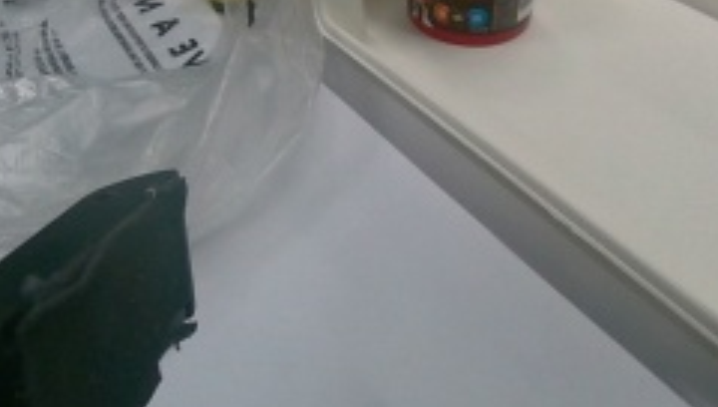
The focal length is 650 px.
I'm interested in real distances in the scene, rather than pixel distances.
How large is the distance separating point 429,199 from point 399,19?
0.125 metres

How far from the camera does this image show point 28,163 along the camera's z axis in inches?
8.71

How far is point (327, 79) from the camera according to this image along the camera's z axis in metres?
0.294

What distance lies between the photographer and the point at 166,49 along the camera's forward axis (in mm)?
317

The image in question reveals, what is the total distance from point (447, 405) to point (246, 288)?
0.075m

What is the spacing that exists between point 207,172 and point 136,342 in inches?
5.56

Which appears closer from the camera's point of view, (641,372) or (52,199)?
(641,372)

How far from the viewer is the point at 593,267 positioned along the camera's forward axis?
219mm

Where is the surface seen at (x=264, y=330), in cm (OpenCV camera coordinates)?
(-2.8, 3.9, 21.0)

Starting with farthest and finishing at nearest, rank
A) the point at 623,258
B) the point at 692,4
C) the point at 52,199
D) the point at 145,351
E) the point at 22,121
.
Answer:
the point at 692,4 → the point at 22,121 → the point at 52,199 → the point at 623,258 → the point at 145,351

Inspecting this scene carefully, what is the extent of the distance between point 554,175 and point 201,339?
141mm

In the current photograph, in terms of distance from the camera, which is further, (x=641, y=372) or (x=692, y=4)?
(x=692, y=4)

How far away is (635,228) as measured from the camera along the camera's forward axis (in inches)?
8.99

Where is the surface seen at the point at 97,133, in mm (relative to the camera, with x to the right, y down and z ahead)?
(-90, -25, 235)

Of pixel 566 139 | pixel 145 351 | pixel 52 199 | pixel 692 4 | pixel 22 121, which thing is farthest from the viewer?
pixel 692 4

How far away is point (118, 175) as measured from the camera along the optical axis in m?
0.219

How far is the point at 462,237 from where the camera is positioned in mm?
231

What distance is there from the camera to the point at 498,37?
0.308m

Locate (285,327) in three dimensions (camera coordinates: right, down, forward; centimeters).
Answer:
(-2.2, 3.8, 21.1)

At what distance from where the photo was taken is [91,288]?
0.065m

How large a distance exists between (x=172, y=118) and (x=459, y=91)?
0.413 feet

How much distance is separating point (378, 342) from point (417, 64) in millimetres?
146

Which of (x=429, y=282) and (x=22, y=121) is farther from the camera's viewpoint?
(x=22, y=121)
